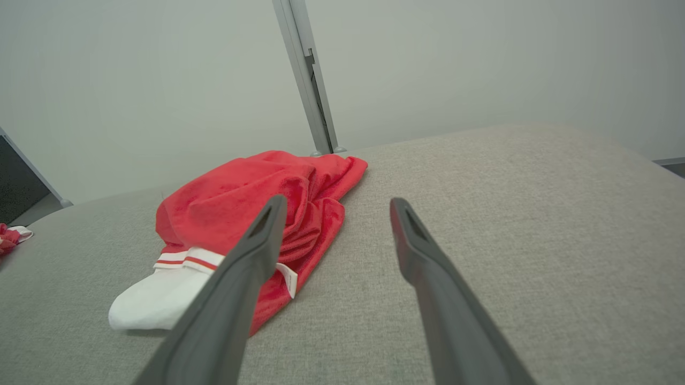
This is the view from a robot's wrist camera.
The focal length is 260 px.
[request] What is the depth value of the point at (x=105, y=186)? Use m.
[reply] 0.880
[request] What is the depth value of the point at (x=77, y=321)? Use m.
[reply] 0.237
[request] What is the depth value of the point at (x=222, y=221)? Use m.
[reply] 0.211
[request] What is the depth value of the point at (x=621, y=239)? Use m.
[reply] 0.196
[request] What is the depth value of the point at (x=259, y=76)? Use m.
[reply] 0.647
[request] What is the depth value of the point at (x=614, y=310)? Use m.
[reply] 0.157
